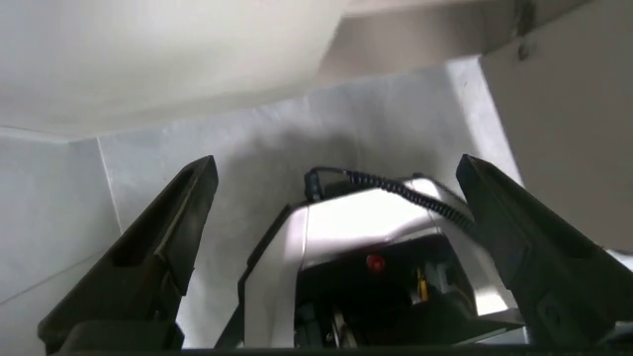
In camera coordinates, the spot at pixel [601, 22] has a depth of 438 millimetres.
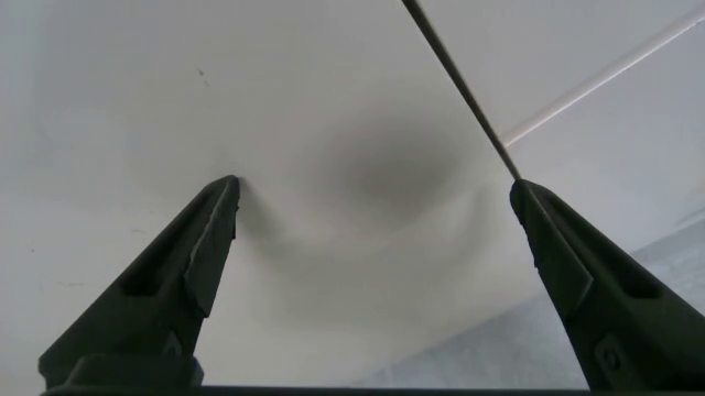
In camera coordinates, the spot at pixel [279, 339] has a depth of 276 millimetres.
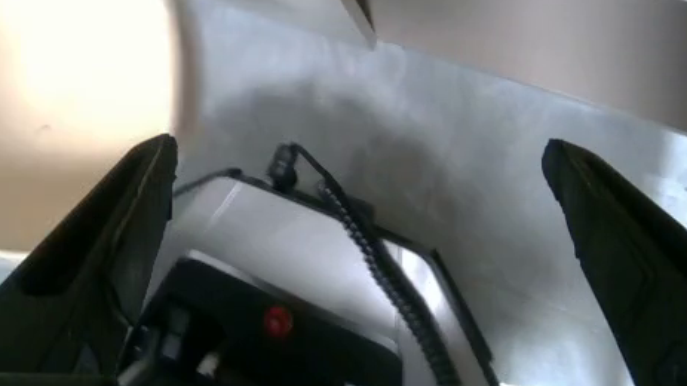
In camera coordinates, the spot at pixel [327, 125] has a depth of 733 millimetres.
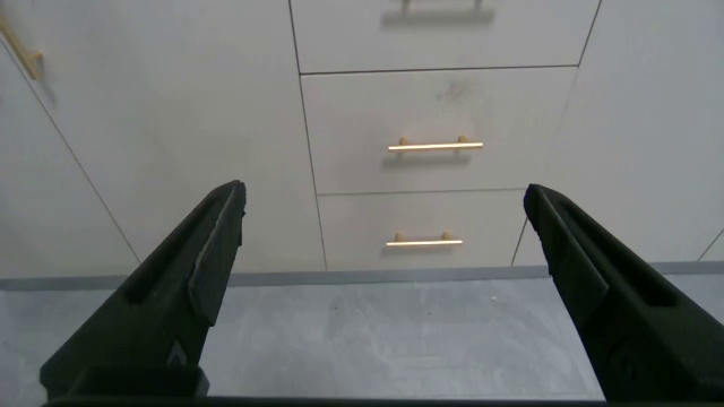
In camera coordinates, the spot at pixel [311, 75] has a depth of 562 millimetres.
